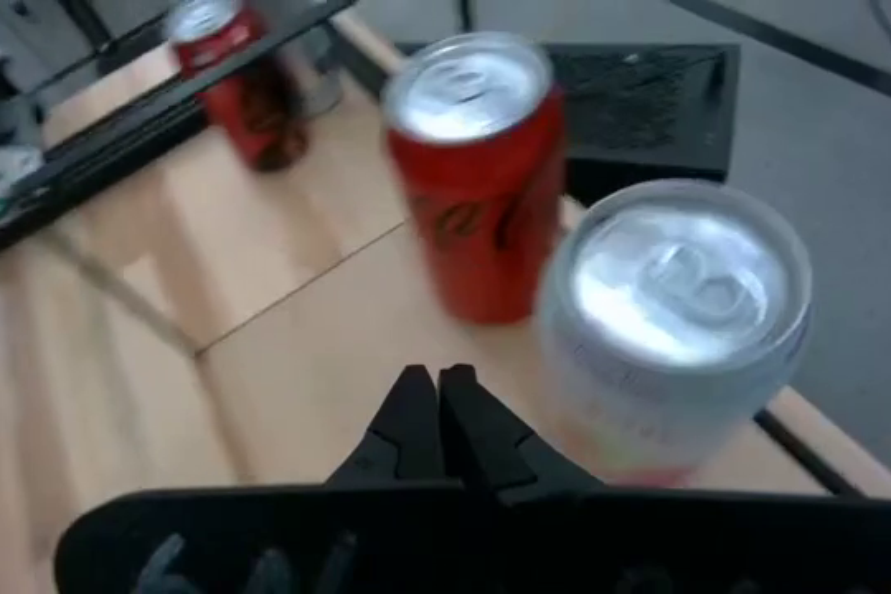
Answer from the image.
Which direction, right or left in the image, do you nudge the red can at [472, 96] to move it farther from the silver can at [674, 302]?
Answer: left
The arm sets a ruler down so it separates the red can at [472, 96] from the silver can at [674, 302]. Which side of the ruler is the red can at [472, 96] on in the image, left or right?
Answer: left
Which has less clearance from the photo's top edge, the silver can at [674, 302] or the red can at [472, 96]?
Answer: the red can
